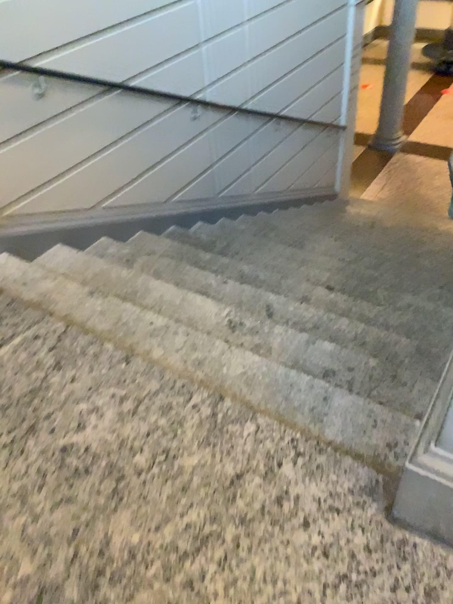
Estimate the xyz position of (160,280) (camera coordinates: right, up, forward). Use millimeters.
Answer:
(-349, 80, 2705)

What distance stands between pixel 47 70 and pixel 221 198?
6.83ft

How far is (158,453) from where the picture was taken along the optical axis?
58.9 inches

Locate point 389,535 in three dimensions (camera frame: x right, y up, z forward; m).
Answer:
(0.41, -0.60, 1.26)

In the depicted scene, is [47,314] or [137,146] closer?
[47,314]

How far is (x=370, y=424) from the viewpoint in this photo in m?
1.68

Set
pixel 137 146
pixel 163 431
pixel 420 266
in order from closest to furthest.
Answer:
pixel 163 431, pixel 137 146, pixel 420 266

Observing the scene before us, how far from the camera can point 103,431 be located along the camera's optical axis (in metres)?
1.57

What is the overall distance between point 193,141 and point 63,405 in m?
2.73

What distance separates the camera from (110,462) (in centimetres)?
149

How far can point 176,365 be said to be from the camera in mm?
1774

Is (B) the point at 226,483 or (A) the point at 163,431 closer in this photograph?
(B) the point at 226,483

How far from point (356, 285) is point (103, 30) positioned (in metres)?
2.12

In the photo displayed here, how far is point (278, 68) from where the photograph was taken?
467cm

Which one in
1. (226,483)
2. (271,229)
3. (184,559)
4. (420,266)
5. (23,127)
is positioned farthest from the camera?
(271,229)

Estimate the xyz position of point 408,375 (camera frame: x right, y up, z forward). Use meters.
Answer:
(0.76, -0.33, 2.09)

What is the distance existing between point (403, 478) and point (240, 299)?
156 cm

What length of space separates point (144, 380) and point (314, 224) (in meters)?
3.55

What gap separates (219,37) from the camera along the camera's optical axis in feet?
12.3

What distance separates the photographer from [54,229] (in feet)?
9.63

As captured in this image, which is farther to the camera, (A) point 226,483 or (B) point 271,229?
(B) point 271,229

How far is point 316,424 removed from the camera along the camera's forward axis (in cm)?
168

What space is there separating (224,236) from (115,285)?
1.52 meters
